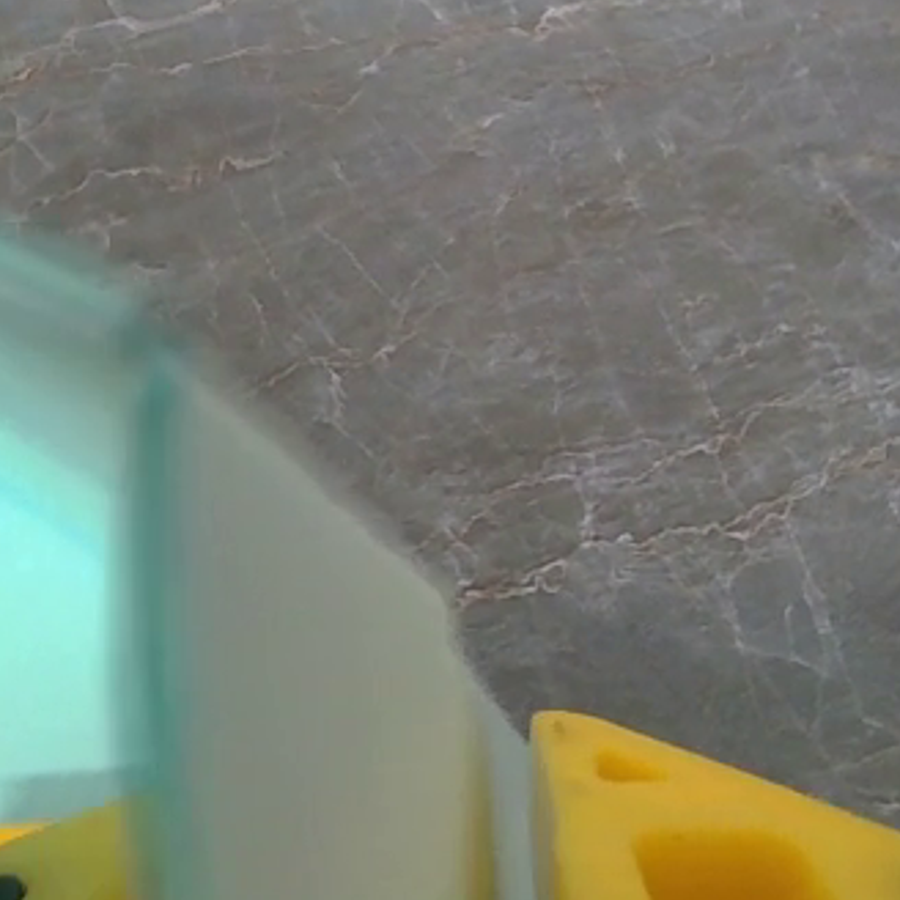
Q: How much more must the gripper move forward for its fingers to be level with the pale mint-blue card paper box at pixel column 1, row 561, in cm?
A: The axial distance from the jaws to the pale mint-blue card paper box at pixel column 1, row 561 is 10.9 cm.
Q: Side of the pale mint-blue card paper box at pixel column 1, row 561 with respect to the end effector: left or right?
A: Compared with the jaws, the pale mint-blue card paper box at pixel column 1, row 561 is off to the left.
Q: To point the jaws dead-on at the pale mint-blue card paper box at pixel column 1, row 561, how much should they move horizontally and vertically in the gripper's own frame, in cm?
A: The in-plane displacement from the gripper axis to the pale mint-blue card paper box at pixel column 1, row 561 amounts to 9.5 cm left and 6.0 cm down.
